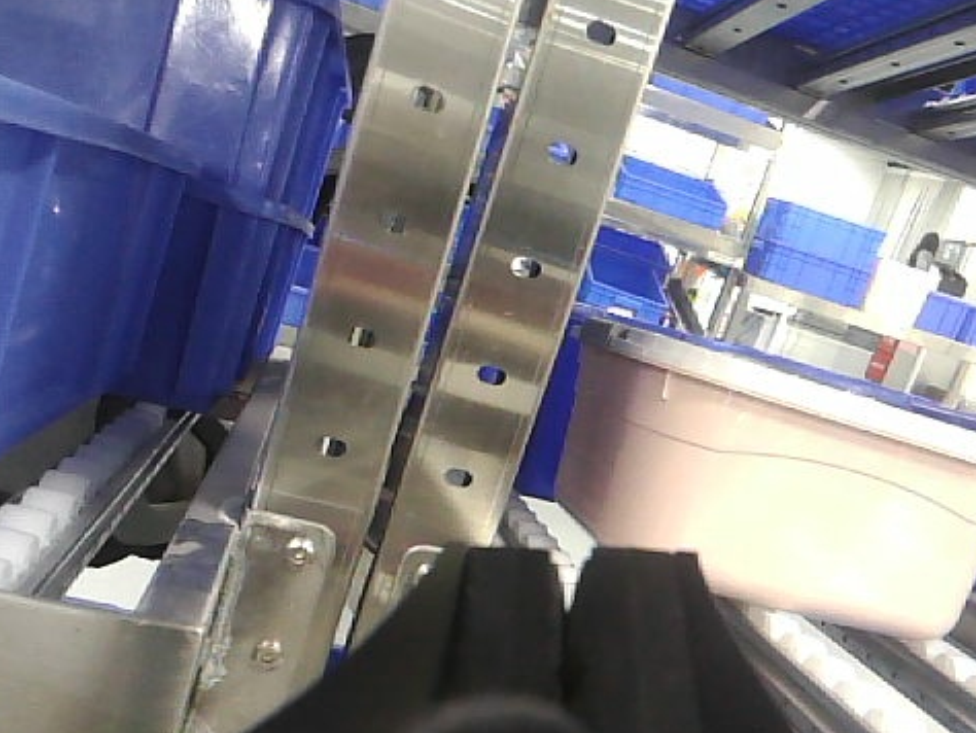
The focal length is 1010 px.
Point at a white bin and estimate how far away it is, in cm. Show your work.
Location: (797, 495)
Edges: (750, 602), (821, 384)
Span in the image = √((821 - 750)² + (602 - 384)²) = 229 px
Real span ≈ 15.6 cm
Depth = focal length · real span / span in the image = 1010 · 15.6 / 229 = 68.8 cm
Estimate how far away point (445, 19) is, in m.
0.400
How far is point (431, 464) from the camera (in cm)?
45.1
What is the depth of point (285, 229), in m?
0.769
